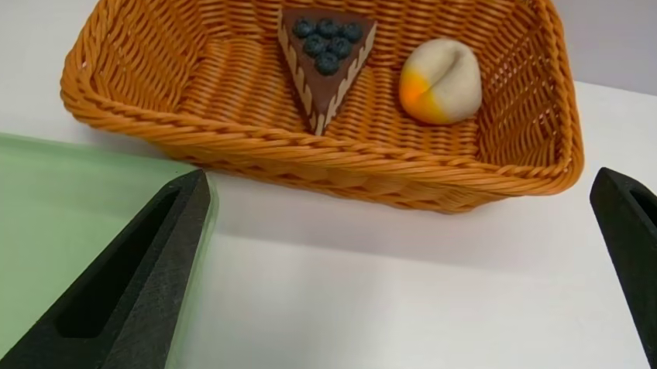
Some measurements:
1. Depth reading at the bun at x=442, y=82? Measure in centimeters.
Close to 36.5 cm.
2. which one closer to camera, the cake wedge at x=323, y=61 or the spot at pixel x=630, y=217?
The spot at pixel x=630, y=217 is closer to the camera.
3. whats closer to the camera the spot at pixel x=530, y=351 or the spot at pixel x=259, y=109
The spot at pixel x=530, y=351 is closer.
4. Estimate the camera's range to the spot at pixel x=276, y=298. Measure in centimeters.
30.9 cm from the camera.
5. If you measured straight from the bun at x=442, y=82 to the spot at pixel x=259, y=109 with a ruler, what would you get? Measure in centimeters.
Roughly 13.6 cm in a straight line.
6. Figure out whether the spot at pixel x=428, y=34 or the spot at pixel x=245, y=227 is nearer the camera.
The spot at pixel x=245, y=227 is closer.
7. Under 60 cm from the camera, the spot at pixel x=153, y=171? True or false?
True.
